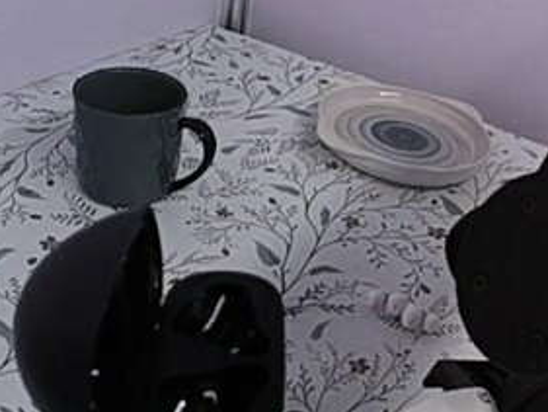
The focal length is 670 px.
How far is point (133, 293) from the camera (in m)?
0.090
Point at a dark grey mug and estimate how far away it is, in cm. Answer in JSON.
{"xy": [123, 178], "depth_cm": 51.4}
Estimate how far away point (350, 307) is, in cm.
44.5
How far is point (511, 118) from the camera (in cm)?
76.0
